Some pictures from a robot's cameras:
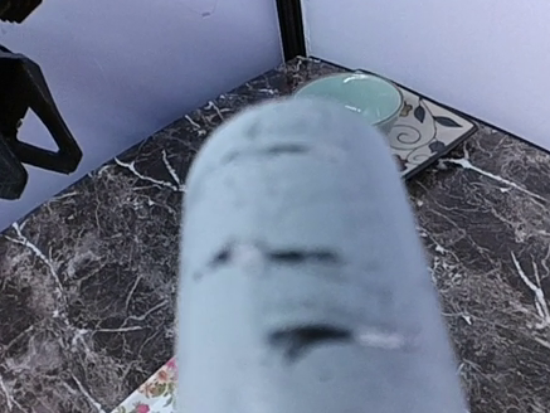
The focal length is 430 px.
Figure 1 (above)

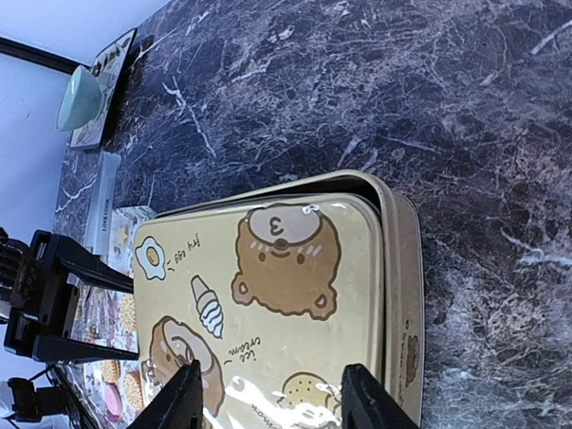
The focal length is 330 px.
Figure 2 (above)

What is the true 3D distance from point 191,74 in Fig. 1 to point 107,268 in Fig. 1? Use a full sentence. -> Point 107,268 in Fig. 1 lies at a distance from point 191,74 in Fig. 1 of about 35.0 cm.
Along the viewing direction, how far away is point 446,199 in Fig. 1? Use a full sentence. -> The distance between the lens and point 446,199 in Fig. 1 is 41.0 cm.
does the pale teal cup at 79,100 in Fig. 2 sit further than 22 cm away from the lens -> Yes
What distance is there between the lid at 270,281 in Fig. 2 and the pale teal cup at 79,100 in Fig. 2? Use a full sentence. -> The pale teal cup at 79,100 in Fig. 2 lies at a distance from the lid at 270,281 in Fig. 2 of about 46.3 cm.
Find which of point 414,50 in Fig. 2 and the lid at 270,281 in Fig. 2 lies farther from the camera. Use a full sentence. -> Between the lid at 270,281 in Fig. 2 and point 414,50 in Fig. 2, the one that lies farther from the camera is point 414,50 in Fig. 2.
